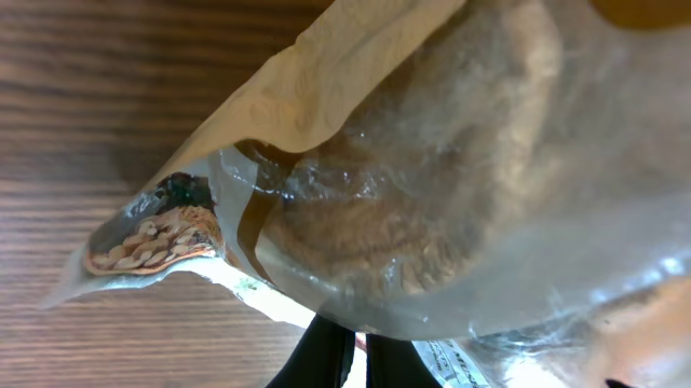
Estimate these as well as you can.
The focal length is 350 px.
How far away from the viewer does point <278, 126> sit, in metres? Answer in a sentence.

The distance from the camera to point <278, 126> is 0.069 m.

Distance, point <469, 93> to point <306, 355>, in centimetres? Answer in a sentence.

The segment joining point <469, 93> and point <306, 355> has a length of 6.2 cm.

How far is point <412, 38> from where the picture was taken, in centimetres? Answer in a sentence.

From where the picture was taken, point <412, 38> is about 6.9 cm away.

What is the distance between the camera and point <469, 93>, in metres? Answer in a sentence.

The estimated depth of point <469, 93> from the camera is 0.075 m.

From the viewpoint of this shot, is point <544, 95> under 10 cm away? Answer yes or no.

yes

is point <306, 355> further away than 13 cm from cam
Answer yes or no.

no

